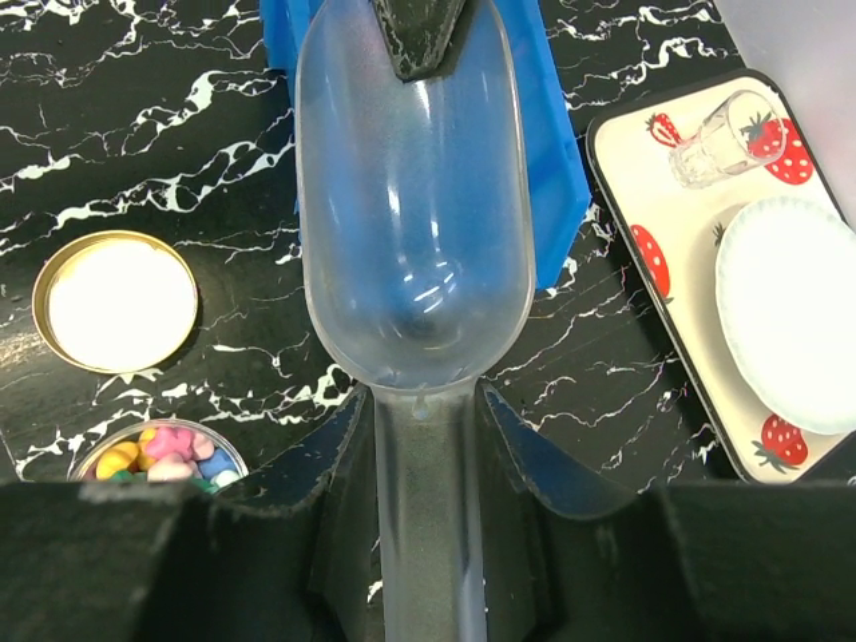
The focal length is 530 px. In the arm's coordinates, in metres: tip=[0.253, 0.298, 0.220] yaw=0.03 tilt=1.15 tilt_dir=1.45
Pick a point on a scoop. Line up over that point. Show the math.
Scoop: pixel (417, 226)
Spot straight below the gripper: (427, 395)
Gap right in the image ≈ -0.012 m
Gap up in the image ≈ 0.037 m
Image right, in the arm's axes = (cos(yaw), sin(yaw)) = (cos(0.03), sin(0.03)) = (1.000, 0.030)
Image up, in the arm's axes = (-sin(yaw), cos(yaw)) = (-0.030, 1.000)
Move = gap right × image right + gap up × image up = -0.012 × (1.000, 0.030) + 0.037 × (-0.030, 1.000) = (-0.013, 0.037) m
Goal = tip + move = (0.253, 0.298) + (-0.013, 0.037) = (0.240, 0.335) m
Length of the move = √((-0.013)² + 0.037²) = 0.039 m
Lined up to begin with (within 0.02 m)? 0.039 ≥ 0.02, so no
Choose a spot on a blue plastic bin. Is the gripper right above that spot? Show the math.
Blue plastic bin: pixel (559, 194)
Spot straight below the gripper: (427, 395)
Gap right in the image ≈ 0.115 m
Gap up in the image ≈ 0.134 m
Image right, in the arm's axes = (cos(yaw), sin(yaw)) = (cos(0.03), sin(0.03)) = (1.000, 0.030)
Image up, in the arm's axes = (-sin(yaw), cos(yaw)) = (-0.030, 1.000)
Move = gap right × image right + gap up × image up = 0.115 × (1.000, 0.030) + 0.134 × (-0.030, 1.000) = (0.111, 0.137) m
Goal = tip + move = (0.253, 0.298) + (0.111, 0.137) = (0.364, 0.435) m
Length of the move = √(0.111² + 0.137²) = 0.176 m
Lined up (within 0.02 m)? 0.176 ≥ 0.02, so no
